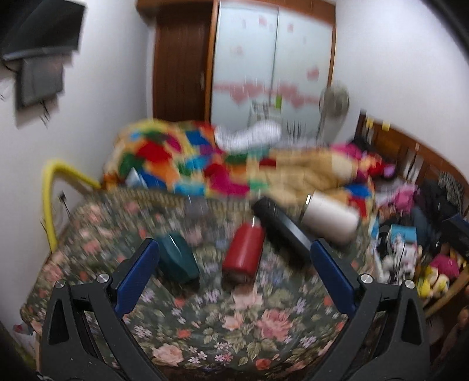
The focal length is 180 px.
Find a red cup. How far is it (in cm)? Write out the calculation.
Location: (243, 248)
Edges: (228, 248), (261, 257)
Apparent size = √((261 - 228)² + (257 - 248)²) = 34 px
Real size ≈ 6.1 cm
Depth = focal length × real size / apparent size = 180 × 6.1 / 34 = 32.3 cm
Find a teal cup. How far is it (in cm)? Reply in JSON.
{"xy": [177, 257], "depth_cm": 27.2}
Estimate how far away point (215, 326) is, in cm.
22.7
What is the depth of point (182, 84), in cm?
228.7
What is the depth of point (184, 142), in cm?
94.1
